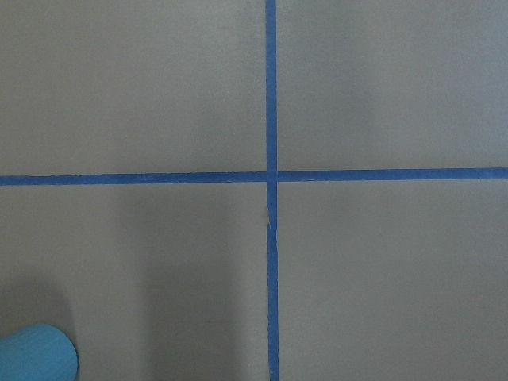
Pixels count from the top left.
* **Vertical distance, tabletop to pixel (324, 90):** 0.0 centimetres
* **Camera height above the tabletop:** 34.9 centimetres
